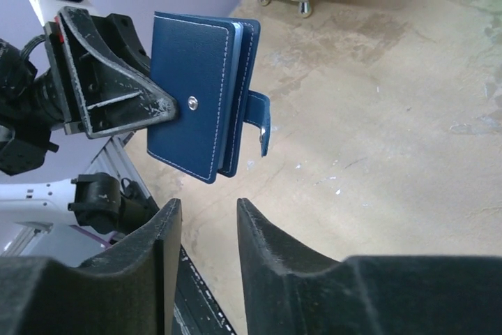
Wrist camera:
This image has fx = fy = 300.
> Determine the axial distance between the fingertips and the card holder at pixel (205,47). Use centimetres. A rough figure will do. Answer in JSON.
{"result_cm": 9}
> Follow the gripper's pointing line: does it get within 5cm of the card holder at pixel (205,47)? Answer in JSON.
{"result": true}
